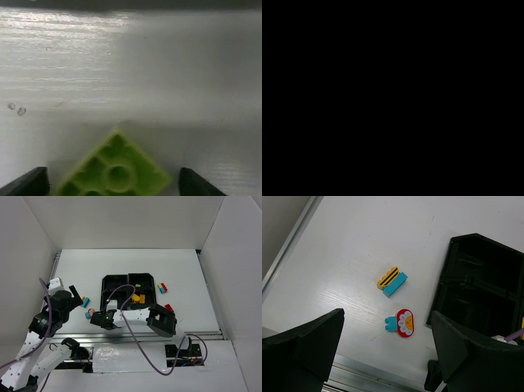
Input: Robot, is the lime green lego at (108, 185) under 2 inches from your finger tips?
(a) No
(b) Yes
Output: b
